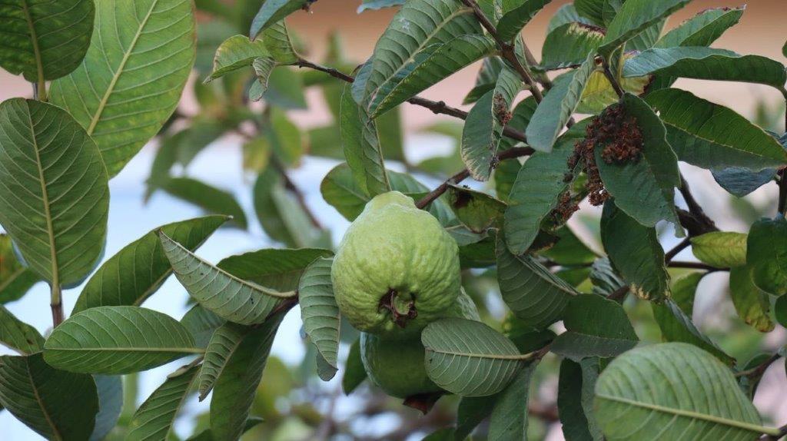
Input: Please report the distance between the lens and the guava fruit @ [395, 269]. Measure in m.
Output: 0.703 m.
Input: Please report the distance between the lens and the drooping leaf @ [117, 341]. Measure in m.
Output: 0.751 m.
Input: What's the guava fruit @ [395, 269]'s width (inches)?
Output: 2.7 in.
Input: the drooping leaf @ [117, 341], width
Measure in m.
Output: 0.039 m.
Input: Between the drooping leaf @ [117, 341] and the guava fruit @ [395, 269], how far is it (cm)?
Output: 17.5 cm.
